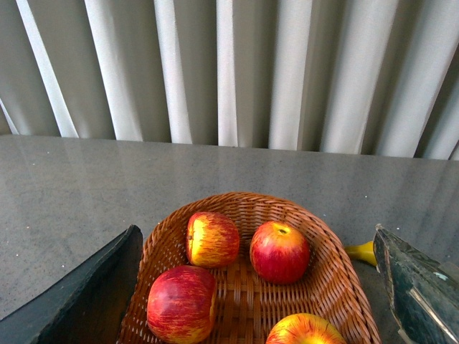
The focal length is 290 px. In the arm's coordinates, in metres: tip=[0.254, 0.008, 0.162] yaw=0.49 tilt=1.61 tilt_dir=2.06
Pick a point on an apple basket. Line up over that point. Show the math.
Apple basket: pixel (251, 304)
Spot straight below the gripper: below the image
Offset right in the image ≈ 0.022 m
Offset up in the image ≈ 0.138 m
Image right, in the arm's axes = (cos(yaw), sin(yaw)) = (cos(0.49), sin(0.49)) = (0.882, 0.471)
Image up, in the arm's axes = (-sin(yaw), cos(yaw)) = (-0.471, 0.882)
Move = offset right × image right + offset up × image up = 0.022 × (0.882, 0.471) + 0.138 × (-0.471, 0.882) = (-0.046, 0.132) m
Target = tip + move = (0.254, 0.008) + (-0.046, 0.132) = (0.208, 0.140) m
Length of the move = √((-0.046)² + 0.132²) = 0.140 m
Lined up to begin with (within 0.02 m)? 0.140 ≥ 0.02, so no
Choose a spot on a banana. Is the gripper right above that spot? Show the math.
Banana: pixel (362, 252)
Spot straight below the gripper: below the image
Offset right in the image ≈ 0.179 m
Offset up in the image ≈ 0.217 m
Image right, in the arm's axes = (cos(yaw), sin(yaw)) = (cos(0.49), sin(0.49)) = (0.882, 0.471)
Image up, in the arm's axes = (-sin(yaw), cos(yaw)) = (-0.471, 0.882)
Move = offset right × image right + offset up × image up = 0.179 × (0.882, 0.471) + 0.217 × (-0.471, 0.882) = (0.056, 0.276) m
Target = tip + move = (0.254, 0.008) + (0.056, 0.276) = (0.310, 0.284) m
Length of the move = √(0.056² + 0.276²) = 0.282 m
Lined up (within 0.02 m)? 0.282 ≥ 0.02, so no
